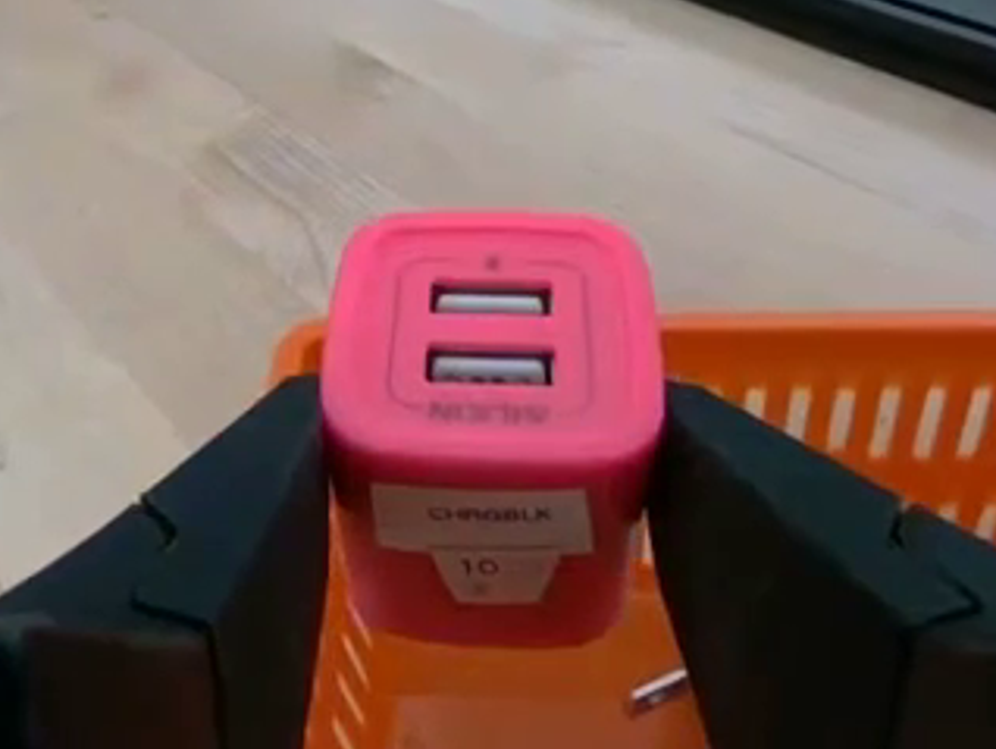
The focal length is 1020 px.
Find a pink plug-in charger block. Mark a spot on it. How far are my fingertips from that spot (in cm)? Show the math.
Where the fingertips would meet: at (485, 418), depth: about 10.9 cm
Pink plug-in charger block: at (493, 368), depth: about 10.1 cm
Ahead = object depth - fingertip depth = 10.1 - 10.9 = -0.8 cm
Right of the fingertips: about 0.0 cm
Down from the fingertips: about -0.6 cm
Total distance = sqrt(ahead^2 + right^2 + down^2) = sqrt((-0.8)^2 + 0.0^2 + (-0.6)^2) = 1.0 cm
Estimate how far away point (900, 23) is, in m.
0.324
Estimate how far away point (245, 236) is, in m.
0.282
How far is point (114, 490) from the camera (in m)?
0.214
